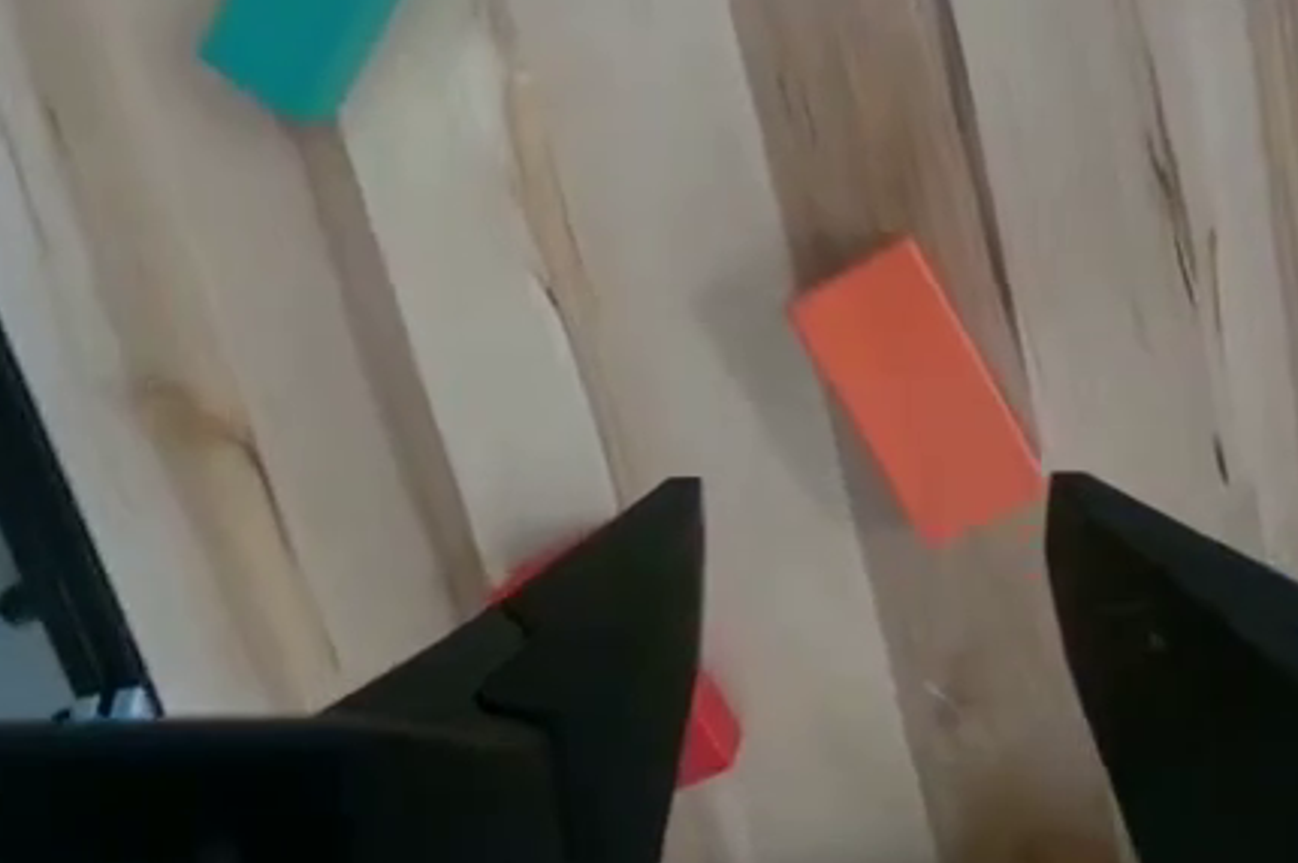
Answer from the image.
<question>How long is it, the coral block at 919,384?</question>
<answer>6.2 cm</answer>
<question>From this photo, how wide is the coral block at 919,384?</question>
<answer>2.9 cm</answer>
